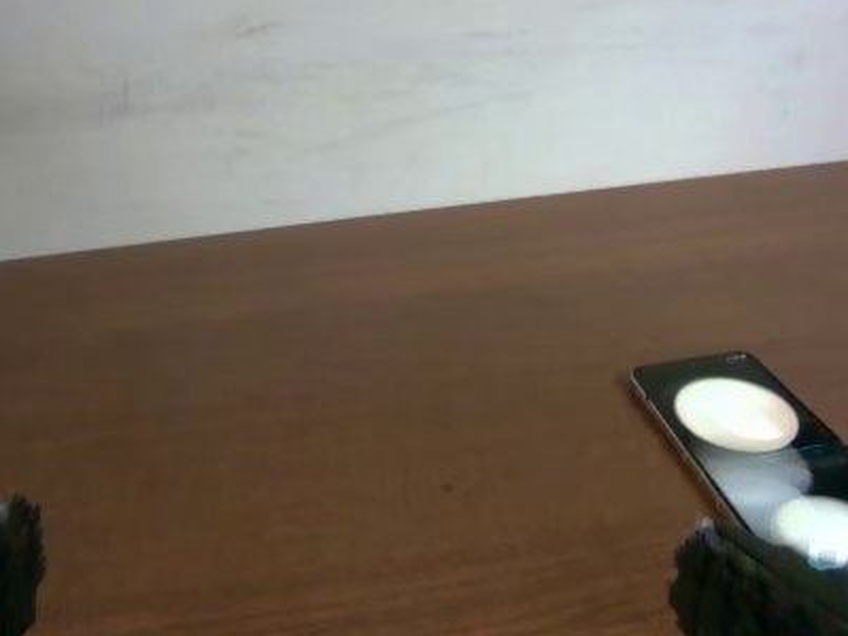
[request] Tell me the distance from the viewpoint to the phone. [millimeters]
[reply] 302 millimetres
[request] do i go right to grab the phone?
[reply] yes
